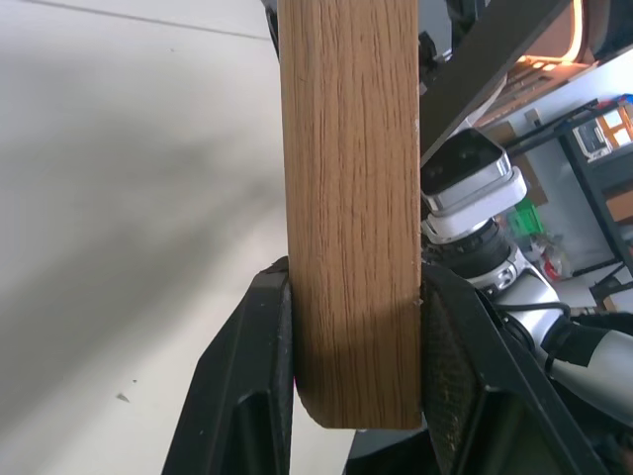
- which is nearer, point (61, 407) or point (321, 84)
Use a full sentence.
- The nearer to the camera, of point (61, 407) and point (321, 84), is point (321, 84).
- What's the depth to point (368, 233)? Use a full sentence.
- The z-distance from the camera to point (368, 233) is 8.2 centimetres.
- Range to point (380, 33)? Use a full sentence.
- Relative to the camera, point (380, 33) sits at a depth of 8.1 centimetres.
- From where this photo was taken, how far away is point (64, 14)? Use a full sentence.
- Along the camera's viewing axis, point (64, 14) is 28.0 centimetres out.
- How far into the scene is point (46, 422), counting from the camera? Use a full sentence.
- From where the picture was taken, point (46, 422) is about 17.7 centimetres away.
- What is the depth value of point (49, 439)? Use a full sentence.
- The camera is separated from point (49, 439) by 17.5 centimetres.
